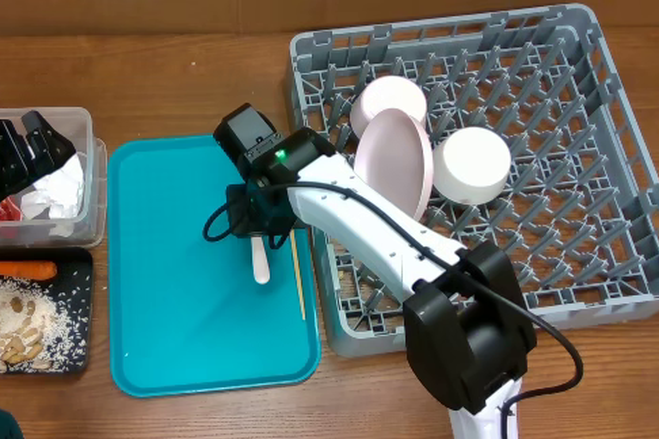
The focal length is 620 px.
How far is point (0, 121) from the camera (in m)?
0.632
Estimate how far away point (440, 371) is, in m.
0.502
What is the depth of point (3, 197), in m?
0.729
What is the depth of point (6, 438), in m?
0.462
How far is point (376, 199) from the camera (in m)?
0.558
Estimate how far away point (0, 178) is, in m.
0.637
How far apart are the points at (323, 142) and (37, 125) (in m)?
0.299
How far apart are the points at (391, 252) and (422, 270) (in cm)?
3.2
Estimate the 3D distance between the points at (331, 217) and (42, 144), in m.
0.310
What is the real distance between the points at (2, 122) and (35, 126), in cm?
3.3
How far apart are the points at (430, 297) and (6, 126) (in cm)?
44.7
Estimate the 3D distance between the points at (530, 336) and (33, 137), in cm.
51.5
